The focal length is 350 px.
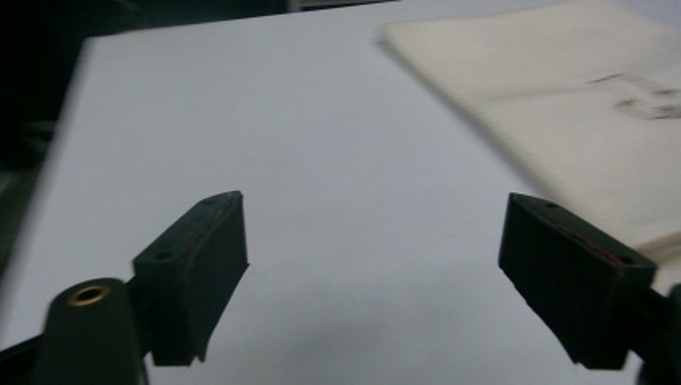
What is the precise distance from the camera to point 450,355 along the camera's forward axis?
139 millimetres

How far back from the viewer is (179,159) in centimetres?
22.3

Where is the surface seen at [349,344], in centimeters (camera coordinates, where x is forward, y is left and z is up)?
(14.4, -0.4, -6.3)

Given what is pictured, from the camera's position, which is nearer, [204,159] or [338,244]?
[338,244]

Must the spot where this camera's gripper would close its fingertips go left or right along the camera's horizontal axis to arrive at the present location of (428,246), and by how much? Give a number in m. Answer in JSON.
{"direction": "right", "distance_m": 0.035}

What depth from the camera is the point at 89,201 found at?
0.20m

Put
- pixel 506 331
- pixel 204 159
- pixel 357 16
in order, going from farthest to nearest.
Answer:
1. pixel 357 16
2. pixel 204 159
3. pixel 506 331

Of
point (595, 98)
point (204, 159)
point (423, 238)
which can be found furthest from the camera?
point (595, 98)

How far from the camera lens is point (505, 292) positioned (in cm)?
16.0

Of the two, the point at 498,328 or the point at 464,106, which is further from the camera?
the point at 464,106

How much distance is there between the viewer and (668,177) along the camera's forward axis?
8.49 inches

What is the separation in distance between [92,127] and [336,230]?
0.19 metres

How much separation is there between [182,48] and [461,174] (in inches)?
10.95

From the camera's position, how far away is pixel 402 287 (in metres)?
0.16

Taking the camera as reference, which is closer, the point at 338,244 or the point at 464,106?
the point at 338,244

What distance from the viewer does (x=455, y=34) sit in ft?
1.17

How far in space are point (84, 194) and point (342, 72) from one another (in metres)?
0.21

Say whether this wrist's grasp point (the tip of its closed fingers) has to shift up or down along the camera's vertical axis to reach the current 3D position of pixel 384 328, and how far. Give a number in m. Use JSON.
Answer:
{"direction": "down", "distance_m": 0.052}

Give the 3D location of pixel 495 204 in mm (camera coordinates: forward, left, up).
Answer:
(197, -89, -7)

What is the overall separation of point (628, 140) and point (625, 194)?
63mm

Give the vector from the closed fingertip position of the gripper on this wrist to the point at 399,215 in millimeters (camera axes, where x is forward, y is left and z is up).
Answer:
(79, -22, -6)

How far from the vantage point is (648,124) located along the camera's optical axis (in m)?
0.26

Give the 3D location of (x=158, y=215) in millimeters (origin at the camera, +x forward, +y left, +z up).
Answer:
(190, 99, -13)

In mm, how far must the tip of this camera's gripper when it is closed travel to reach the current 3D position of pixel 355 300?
59

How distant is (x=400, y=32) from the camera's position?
350mm

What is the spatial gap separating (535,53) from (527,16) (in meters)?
0.10

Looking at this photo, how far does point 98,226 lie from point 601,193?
286 mm
